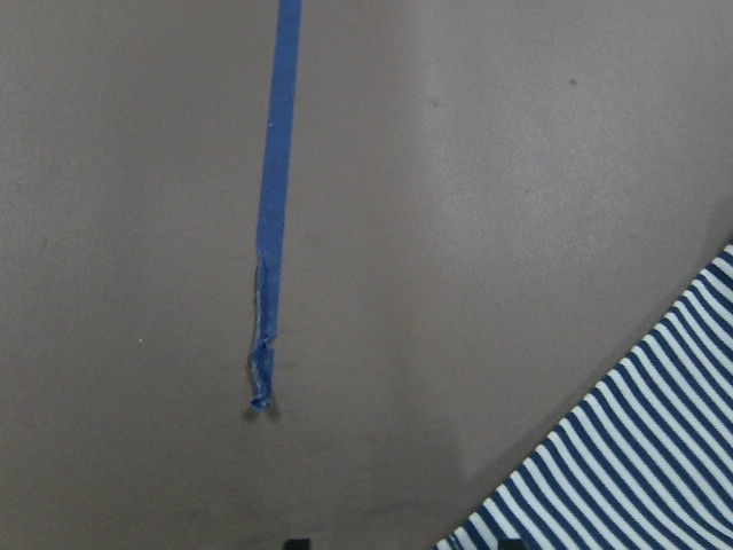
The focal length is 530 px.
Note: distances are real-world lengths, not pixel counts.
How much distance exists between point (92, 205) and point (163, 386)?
74 mm

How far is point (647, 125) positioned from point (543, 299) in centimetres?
9.1

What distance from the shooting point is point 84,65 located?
0.22 metres

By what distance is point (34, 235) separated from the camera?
0.19 metres

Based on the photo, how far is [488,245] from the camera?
0.20m

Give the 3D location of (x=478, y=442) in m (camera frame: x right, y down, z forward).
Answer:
(0.037, 0.054, 0.176)

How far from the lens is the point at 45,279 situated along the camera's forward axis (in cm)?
18.8

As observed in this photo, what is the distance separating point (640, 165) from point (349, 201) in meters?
0.12

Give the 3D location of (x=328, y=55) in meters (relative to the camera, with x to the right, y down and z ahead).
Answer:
(-0.016, -0.093, 0.223)

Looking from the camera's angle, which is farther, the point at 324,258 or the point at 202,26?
the point at 202,26

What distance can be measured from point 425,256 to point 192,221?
0.284 ft

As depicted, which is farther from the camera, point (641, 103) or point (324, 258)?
point (641, 103)

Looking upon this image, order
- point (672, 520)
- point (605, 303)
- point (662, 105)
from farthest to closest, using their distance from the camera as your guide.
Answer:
point (662, 105), point (605, 303), point (672, 520)

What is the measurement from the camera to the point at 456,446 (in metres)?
0.17

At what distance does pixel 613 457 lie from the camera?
174 mm

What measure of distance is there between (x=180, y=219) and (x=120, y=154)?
0.04 meters

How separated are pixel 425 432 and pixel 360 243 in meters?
0.07

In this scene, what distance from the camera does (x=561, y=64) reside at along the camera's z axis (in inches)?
8.94

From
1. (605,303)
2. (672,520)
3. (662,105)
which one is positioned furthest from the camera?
(662,105)

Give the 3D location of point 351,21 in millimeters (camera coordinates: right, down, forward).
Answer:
(-7, -111, 230)

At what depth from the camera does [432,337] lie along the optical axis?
18.6 cm

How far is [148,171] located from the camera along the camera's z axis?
203 mm

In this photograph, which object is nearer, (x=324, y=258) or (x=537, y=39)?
(x=324, y=258)
